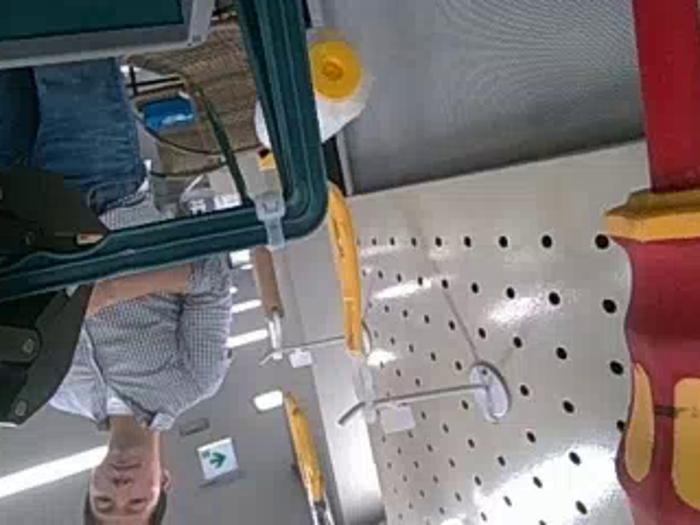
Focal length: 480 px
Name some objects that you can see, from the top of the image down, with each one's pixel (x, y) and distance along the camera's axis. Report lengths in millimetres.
- yellow tape roll: [337, 68]; 204 mm
- blue plastic object: [178, 112]; 2136 mm
- yellow handled tool: [342, 230]; 251 mm
- metal pegboard hook: [488, 386]; 294 mm
- yellow handled tool: [309, 467]; 423 mm

